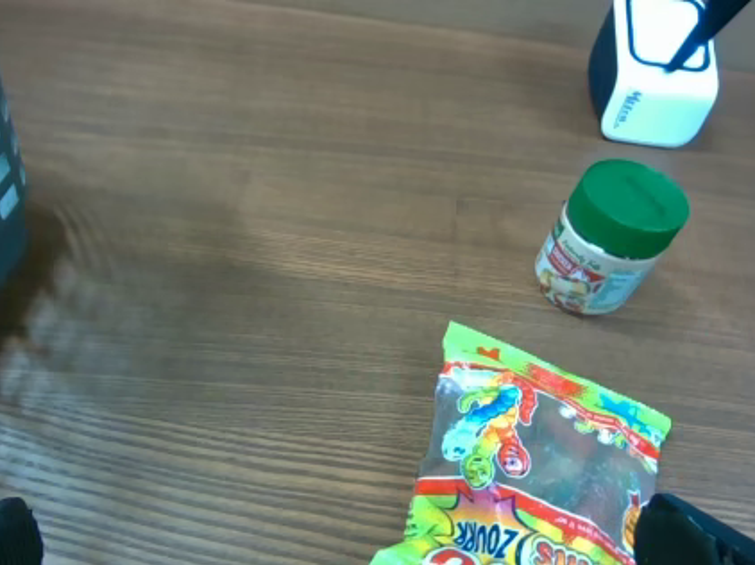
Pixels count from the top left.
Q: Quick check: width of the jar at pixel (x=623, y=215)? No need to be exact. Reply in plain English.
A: A grasp on the jar at pixel (x=623, y=215) requires a jaw opening of about 0.07 m.
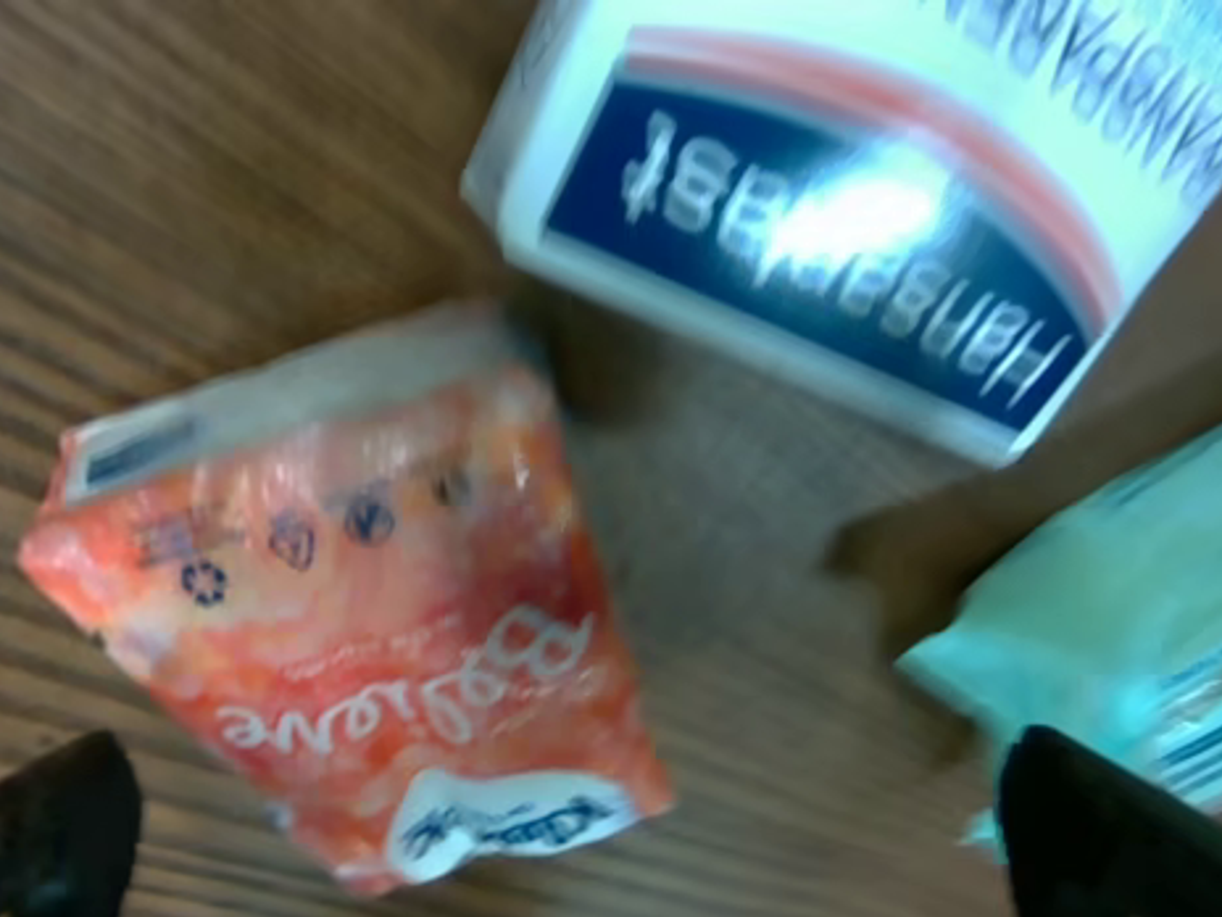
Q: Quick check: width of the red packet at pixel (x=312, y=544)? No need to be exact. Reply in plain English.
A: A grasp on the red packet at pixel (x=312, y=544) requires a jaw opening of about 0.05 m.
